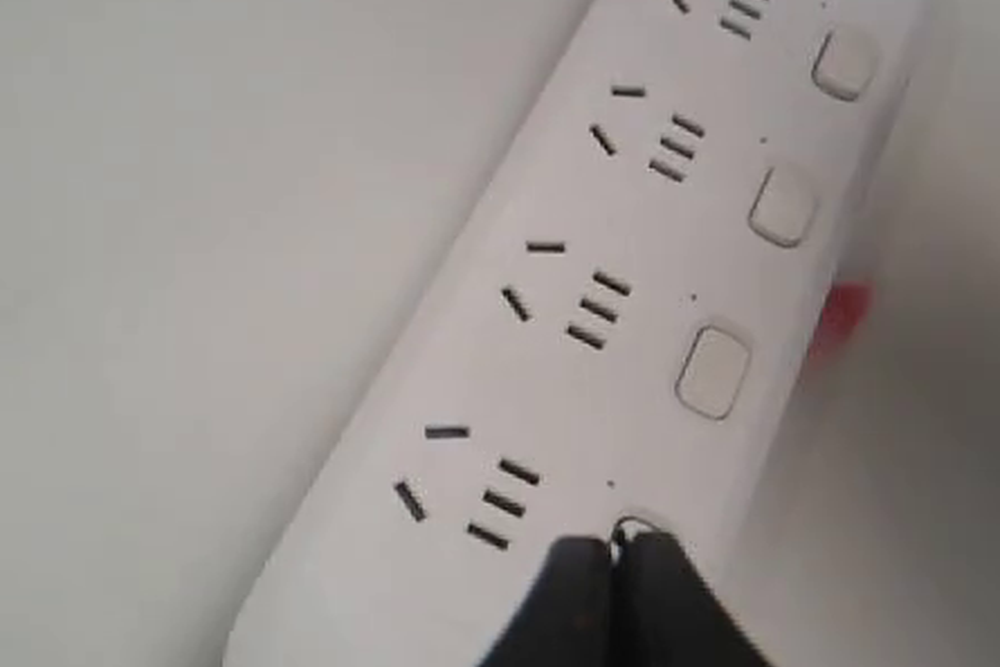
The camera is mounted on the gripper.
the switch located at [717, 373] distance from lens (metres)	0.227
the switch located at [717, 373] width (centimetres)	1.2
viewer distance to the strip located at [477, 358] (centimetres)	21.5
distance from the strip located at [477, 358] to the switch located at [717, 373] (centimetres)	5.0
